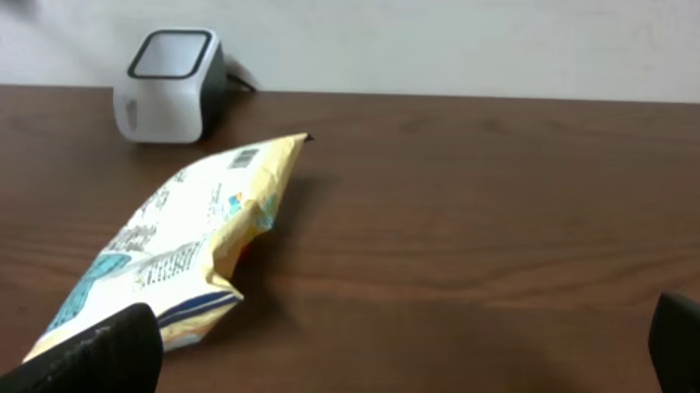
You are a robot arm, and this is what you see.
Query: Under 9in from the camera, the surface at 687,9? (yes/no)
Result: no
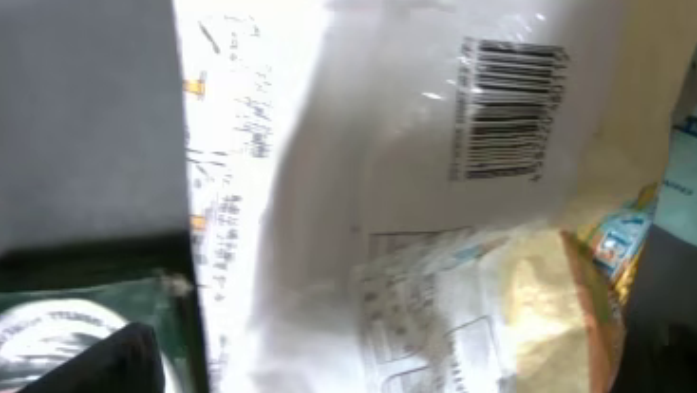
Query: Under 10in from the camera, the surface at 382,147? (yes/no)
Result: yes
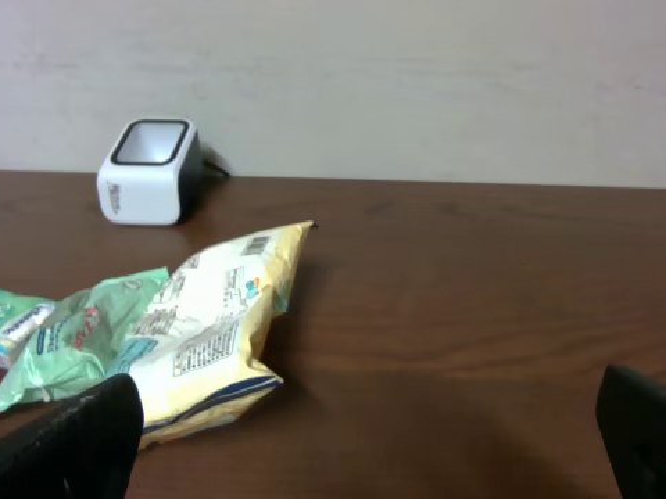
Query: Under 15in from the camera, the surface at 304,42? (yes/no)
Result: no
